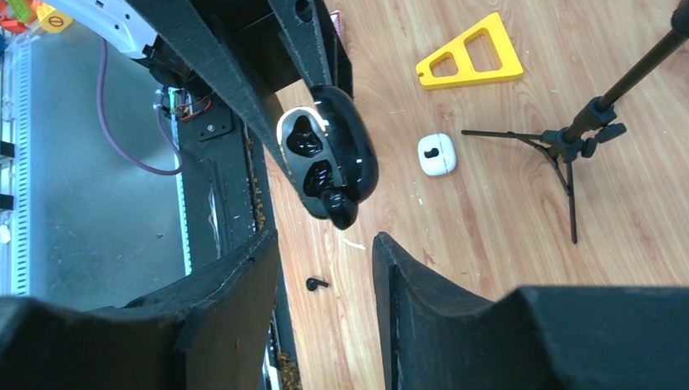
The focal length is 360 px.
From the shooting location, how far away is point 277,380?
0.492 metres

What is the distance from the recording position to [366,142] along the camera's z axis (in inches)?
5.42

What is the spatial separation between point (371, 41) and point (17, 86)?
2.531 ft

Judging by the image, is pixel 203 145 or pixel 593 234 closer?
pixel 593 234

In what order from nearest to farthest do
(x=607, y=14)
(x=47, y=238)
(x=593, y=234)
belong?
1. (x=593, y=234)
2. (x=607, y=14)
3. (x=47, y=238)

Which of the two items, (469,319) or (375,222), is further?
(375,222)

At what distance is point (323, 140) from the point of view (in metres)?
0.156

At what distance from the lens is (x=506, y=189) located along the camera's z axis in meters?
0.452

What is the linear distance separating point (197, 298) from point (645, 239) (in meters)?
0.496

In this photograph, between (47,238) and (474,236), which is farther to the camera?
(47,238)

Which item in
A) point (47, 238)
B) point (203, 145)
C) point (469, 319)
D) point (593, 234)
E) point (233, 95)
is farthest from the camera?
point (47, 238)

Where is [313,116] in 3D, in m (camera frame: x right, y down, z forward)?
(-0.014, -0.035, 0.159)

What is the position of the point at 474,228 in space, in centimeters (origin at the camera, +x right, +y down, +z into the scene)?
(16.4, 4.2, 45.4)

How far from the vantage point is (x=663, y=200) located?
40.6 cm

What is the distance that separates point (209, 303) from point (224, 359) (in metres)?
0.017

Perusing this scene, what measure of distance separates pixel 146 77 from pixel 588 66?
70.3cm

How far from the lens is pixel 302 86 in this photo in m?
0.555

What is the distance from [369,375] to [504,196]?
286 millimetres

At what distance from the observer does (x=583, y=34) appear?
1.505ft

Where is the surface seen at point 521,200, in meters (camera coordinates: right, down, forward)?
(0.220, 0.007, 0.445)

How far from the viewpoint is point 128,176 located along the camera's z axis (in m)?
0.619

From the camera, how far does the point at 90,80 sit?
688mm

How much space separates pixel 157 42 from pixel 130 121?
240mm
